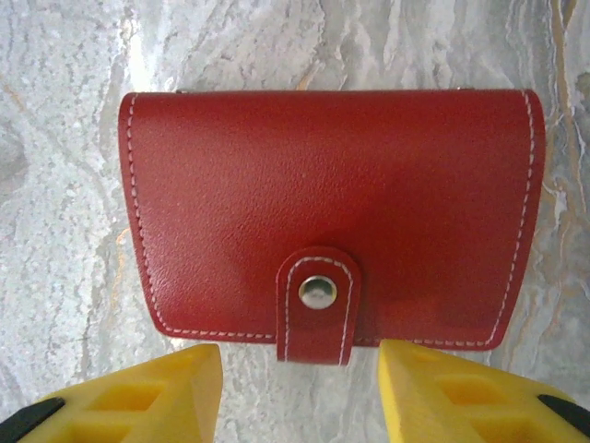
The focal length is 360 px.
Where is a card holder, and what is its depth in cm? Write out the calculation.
Position in the image: (323, 176)
Endpoints: (131, 229), (534, 225)
Apparent span = sqrt((534 - 131)**2 + (229 - 225)**2) = 403 px
True span ~ 10.3 cm
Distance = focal length * true span / apparent span = 360 * 10.3 / 403 = 9.2 cm
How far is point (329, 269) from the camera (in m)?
0.090
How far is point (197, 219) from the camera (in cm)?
9.3
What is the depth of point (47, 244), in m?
0.127
